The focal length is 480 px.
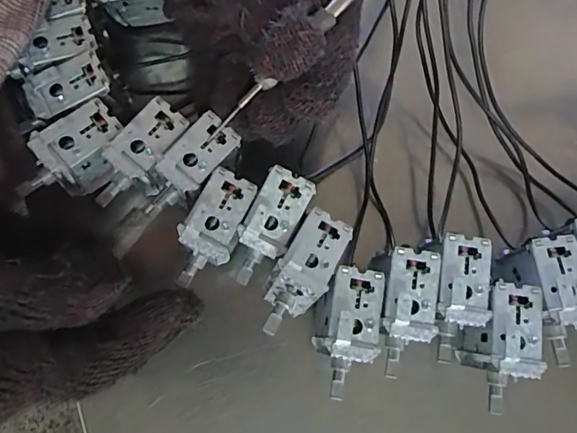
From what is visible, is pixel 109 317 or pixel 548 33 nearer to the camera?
pixel 109 317

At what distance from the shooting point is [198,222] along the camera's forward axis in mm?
208

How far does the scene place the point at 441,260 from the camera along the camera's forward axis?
8.27 inches

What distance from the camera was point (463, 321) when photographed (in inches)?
8.07

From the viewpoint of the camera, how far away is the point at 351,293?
20.7 centimetres

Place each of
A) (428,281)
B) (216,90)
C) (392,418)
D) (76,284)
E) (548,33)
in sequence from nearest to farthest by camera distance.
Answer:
(76,284), (428,281), (216,90), (548,33), (392,418)

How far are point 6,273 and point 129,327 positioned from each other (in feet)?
0.17

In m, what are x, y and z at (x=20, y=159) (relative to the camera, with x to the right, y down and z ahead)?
(-0.139, -0.029, 0.249)

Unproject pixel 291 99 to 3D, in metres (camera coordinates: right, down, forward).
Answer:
(0.001, -0.050, 0.204)

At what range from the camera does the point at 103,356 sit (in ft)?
0.63

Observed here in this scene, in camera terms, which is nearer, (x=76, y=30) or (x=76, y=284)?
(x=76, y=284)

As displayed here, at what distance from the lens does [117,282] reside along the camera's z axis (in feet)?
0.63

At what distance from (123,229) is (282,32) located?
106 millimetres

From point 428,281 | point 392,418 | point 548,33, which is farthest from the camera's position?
point 392,418

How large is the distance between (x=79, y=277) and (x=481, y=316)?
6.55 inches

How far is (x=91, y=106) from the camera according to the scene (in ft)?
0.74

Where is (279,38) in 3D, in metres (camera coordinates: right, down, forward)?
(-0.004, -0.071, 0.193)

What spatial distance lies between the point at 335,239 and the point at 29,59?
0.17 m

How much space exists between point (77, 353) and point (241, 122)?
12.0cm

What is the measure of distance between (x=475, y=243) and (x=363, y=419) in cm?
41.9

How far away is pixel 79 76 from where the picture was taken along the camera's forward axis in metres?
0.23

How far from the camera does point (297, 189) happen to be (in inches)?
8.50
